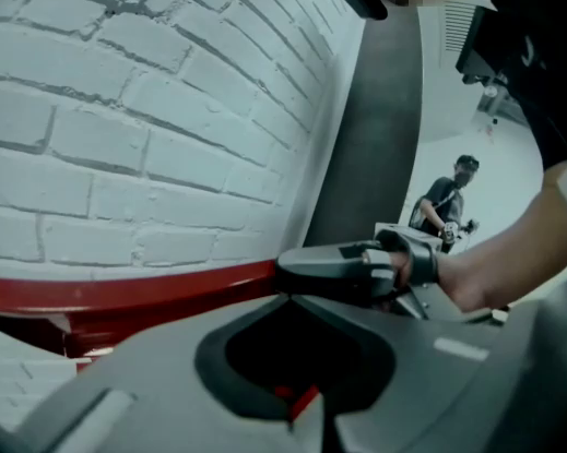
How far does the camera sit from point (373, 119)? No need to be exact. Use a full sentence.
From where the picture was taken, point (373, 119) is about 34 centimeters away.
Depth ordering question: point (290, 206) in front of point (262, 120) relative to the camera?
no
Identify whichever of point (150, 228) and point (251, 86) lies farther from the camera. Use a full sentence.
Of the two, point (150, 228) and point (251, 86), the farther is point (251, 86).
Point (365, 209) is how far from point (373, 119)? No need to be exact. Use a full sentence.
The vector from point (373, 119) to point (365, 209) has a length of 23 centimeters.
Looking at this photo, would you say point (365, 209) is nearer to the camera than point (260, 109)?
no
